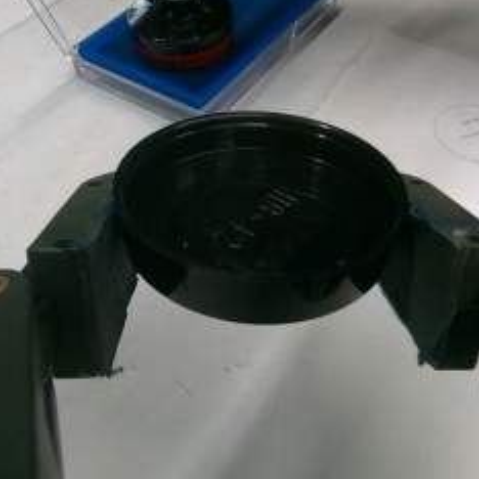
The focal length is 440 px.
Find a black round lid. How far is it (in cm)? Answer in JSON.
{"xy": [258, 207], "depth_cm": 10.9}
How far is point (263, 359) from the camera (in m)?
0.149
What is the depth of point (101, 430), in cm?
13.8
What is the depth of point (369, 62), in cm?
23.9
